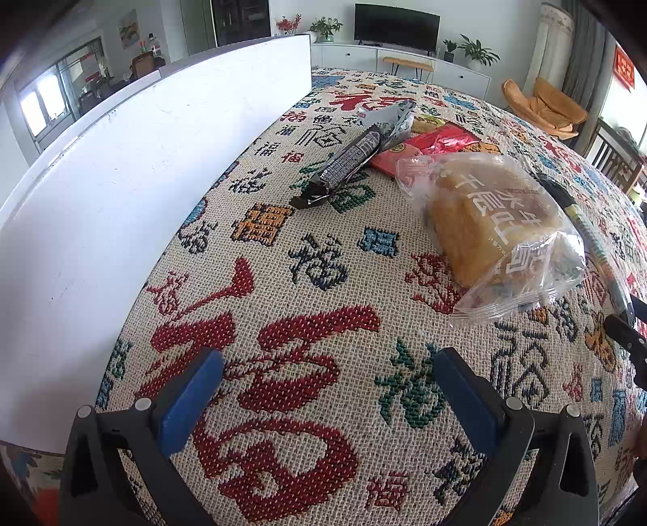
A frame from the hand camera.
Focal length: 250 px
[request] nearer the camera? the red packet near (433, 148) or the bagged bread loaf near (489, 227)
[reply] the bagged bread loaf
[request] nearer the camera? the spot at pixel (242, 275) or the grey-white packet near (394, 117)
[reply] the spot at pixel (242, 275)
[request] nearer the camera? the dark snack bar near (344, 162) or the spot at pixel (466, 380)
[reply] the spot at pixel (466, 380)
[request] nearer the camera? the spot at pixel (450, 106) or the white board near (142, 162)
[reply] the white board near (142, 162)
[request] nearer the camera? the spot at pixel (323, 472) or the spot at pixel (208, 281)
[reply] the spot at pixel (323, 472)
